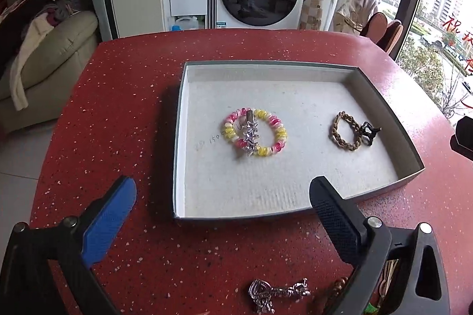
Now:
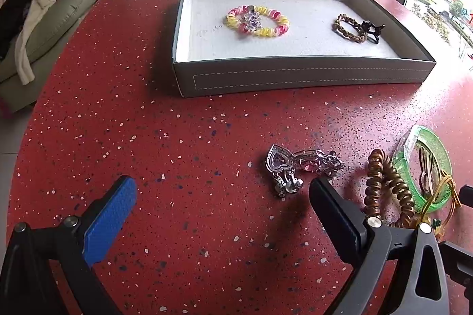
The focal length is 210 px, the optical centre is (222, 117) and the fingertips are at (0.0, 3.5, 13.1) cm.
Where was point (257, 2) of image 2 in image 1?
[256, 96]
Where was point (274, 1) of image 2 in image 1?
[274, 92]
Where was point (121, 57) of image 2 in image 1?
[118, 159]
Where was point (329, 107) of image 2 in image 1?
[310, 237]
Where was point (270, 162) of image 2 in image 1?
[252, 290]
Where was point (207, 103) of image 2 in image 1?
[203, 235]
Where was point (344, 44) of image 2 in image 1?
[338, 156]
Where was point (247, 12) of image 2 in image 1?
[246, 118]
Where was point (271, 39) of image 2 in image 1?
[267, 159]
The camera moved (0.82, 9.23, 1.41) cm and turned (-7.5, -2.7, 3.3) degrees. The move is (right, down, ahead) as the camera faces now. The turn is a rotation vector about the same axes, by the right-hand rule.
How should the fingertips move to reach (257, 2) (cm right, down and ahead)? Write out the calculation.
In image 1: (256, 96)
Lens distortion: too large to triangulate
Depth by eye ≈ 26.1 cm
Right of the camera ≈ 4.9 cm
Down from the camera ≈ -16.2 cm
From the fingertips = (right, down, depth) − fingertips = (4.9, -16.2, 26.1) − (0.0, 3.5, 13.1) = (4.9, -19.7, 13.0) cm
Would the fingertips close on that exact spot? no
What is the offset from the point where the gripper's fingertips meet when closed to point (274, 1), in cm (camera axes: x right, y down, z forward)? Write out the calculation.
In image 1: (274, 92)
Lens distortion: too large to triangulate
Depth by eye ≈ 26.4 cm
Right of the camera ≈ 7.5 cm
Down from the camera ≈ -16.8 cm
From the fingertips = (right, down, depth) − fingertips = (7.5, -16.8, 26.4) − (0.0, 3.5, 13.1) = (7.5, -20.3, 13.3) cm
Would the fingertips close on that exact spot? no
